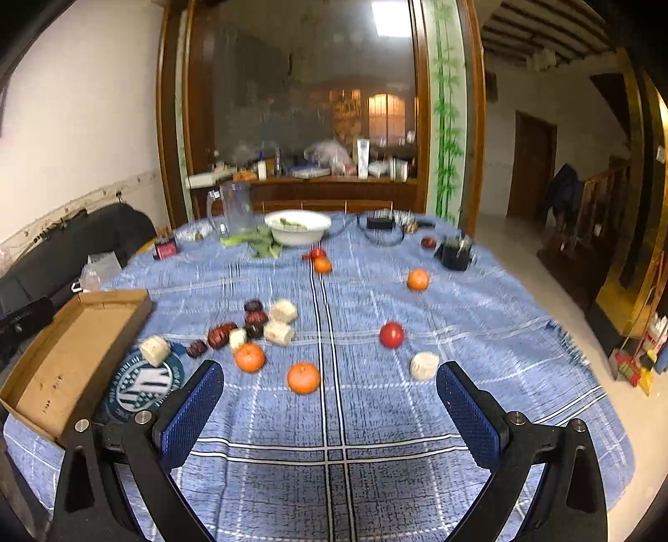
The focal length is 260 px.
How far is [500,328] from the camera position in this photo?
30.9 centimetres

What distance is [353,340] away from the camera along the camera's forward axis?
1.024ft

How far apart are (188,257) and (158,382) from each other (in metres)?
0.368

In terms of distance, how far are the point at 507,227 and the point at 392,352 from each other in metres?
4.125

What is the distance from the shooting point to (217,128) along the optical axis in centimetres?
121.2

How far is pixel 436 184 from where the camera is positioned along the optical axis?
1090 millimetres

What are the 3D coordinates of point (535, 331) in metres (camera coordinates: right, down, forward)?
(0.300, 0.064, 0.282)

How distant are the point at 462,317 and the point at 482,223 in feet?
12.441

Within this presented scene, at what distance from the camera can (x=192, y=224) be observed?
769 mm

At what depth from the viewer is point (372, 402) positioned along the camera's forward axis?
0.232 m

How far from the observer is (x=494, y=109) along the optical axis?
2863mm

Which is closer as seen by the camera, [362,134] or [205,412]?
[205,412]

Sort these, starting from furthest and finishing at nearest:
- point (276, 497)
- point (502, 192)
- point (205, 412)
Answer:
point (502, 192) → point (276, 497) → point (205, 412)

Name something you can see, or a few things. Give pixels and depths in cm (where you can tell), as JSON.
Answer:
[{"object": "small red box", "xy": [166, 249], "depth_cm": 53.2}, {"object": "charger", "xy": [380, 225], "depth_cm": 65.6}, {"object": "clear plastic jug", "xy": [236, 207]}, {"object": "white bowl", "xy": [297, 226]}, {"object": "empty brown cardboard tray", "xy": [62, 354]}]

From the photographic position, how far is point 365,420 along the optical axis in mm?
214

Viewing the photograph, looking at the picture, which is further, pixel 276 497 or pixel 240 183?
pixel 240 183

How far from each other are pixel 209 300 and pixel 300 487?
1.060 ft

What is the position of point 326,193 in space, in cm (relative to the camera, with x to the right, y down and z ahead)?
(-1.6, -40.7, 105.9)
